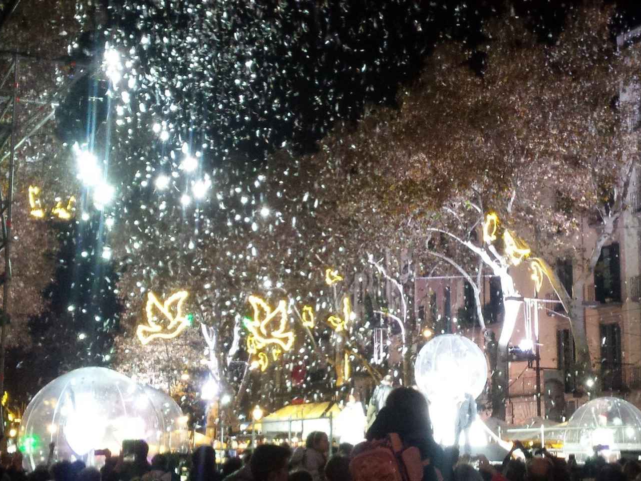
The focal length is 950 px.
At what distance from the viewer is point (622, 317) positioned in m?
32.2

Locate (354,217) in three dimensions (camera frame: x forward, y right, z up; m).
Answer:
(25.33, 0.91, 0.61)

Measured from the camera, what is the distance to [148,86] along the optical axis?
943 inches

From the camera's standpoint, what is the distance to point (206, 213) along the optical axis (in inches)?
1109

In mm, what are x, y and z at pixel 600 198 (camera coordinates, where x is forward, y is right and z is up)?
(21745, 6446, 964)

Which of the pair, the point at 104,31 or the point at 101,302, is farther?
the point at 101,302

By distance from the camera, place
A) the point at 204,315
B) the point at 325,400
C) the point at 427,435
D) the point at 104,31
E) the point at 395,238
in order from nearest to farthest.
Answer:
the point at 427,435 → the point at 104,31 → the point at 395,238 → the point at 204,315 → the point at 325,400

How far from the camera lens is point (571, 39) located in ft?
68.1

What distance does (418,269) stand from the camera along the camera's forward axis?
30447 millimetres

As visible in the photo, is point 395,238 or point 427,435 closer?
point 427,435

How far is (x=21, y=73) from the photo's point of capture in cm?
1871

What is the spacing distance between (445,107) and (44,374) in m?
26.6

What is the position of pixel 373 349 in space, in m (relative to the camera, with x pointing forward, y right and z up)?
(39.51, 2.20, -4.53)

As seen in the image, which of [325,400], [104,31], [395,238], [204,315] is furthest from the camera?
[325,400]

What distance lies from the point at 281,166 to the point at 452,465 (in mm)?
22367

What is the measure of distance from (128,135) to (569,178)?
40.8 ft

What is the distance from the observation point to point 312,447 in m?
7.69

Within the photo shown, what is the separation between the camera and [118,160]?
2741 centimetres

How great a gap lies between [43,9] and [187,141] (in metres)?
9.74

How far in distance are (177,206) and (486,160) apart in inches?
429

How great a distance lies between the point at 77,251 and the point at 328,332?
1193cm

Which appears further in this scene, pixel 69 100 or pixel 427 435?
pixel 69 100

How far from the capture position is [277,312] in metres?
15.4
